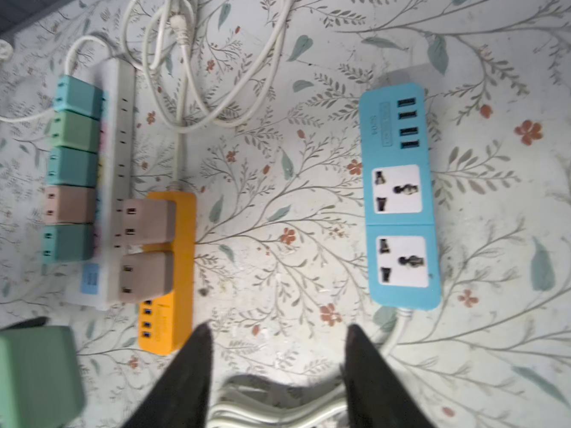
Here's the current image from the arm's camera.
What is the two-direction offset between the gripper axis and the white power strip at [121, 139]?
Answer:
left: 214 mm / down: 41 mm
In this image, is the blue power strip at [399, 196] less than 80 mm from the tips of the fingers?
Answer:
no
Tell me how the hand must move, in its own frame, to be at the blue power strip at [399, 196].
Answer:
right: 90 mm / down: 24 mm / forward: 132 mm
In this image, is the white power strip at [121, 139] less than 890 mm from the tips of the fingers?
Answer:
yes
